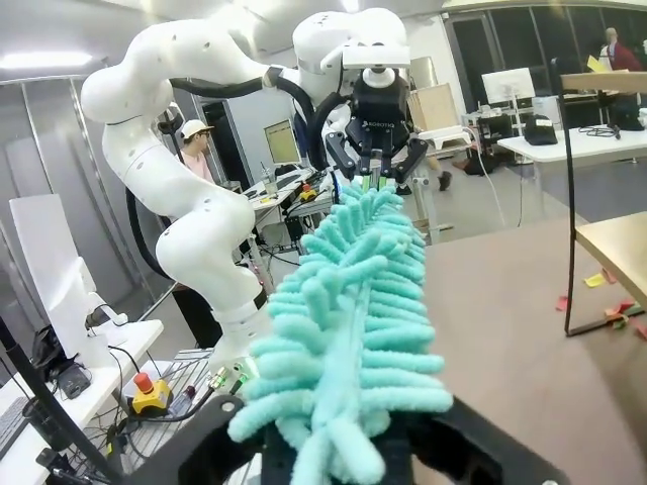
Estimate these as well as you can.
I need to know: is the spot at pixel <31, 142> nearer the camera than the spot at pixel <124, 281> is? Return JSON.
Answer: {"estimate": true}
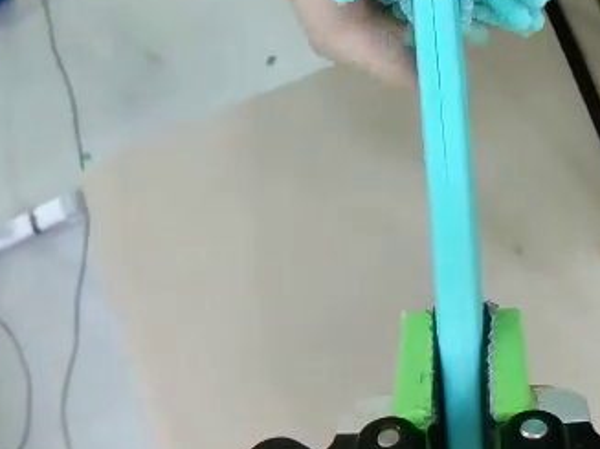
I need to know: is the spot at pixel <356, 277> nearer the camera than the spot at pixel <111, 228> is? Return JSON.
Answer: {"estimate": true}
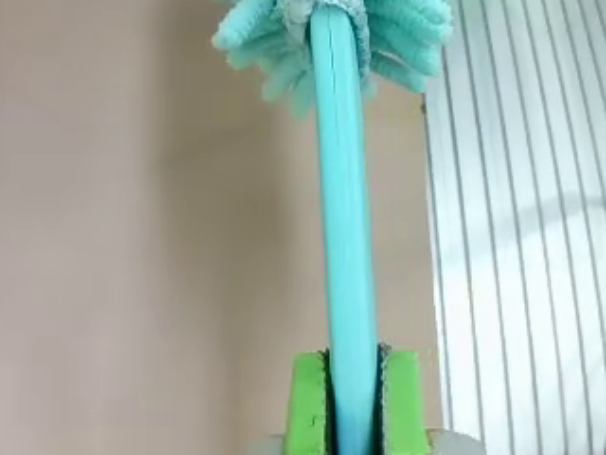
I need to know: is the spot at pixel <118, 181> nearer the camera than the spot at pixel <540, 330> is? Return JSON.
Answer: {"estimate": true}
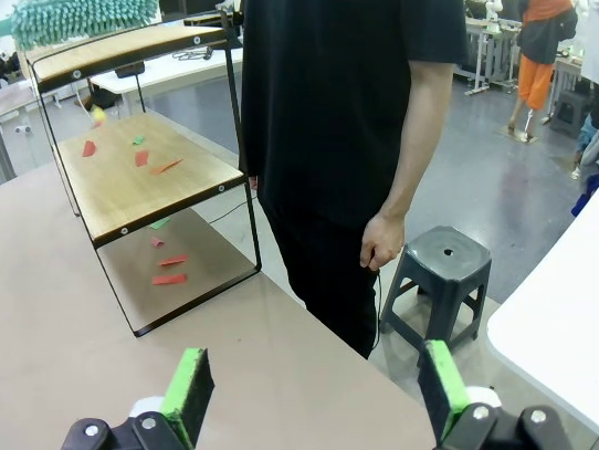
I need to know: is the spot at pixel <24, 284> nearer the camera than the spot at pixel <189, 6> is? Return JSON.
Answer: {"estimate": true}
